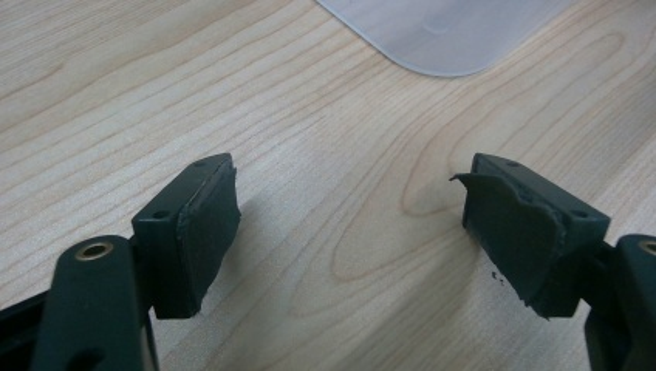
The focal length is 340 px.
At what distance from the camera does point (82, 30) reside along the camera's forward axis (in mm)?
137

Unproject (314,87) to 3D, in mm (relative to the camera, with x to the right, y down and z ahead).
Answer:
(-4, -37, 126)

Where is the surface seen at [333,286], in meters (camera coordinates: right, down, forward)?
(0.002, 0.029, 0.096)

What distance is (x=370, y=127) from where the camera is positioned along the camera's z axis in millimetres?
119

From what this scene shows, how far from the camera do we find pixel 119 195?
0.351 feet

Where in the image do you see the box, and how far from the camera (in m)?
[451,31], 0.138 m

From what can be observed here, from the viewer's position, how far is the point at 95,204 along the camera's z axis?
0.105 meters

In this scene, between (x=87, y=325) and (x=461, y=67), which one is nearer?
(x=87, y=325)

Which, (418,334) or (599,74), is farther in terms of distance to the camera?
(599,74)

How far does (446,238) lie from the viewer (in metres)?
0.102

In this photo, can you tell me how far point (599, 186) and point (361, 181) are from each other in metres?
0.080

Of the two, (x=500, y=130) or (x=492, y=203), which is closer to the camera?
(x=492, y=203)

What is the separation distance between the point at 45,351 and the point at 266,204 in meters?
0.066

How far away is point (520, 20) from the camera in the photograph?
142 millimetres

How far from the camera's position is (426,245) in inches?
3.98

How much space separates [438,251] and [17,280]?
0.403 feet

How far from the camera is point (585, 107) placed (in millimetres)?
124

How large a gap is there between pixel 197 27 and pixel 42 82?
6.1 centimetres
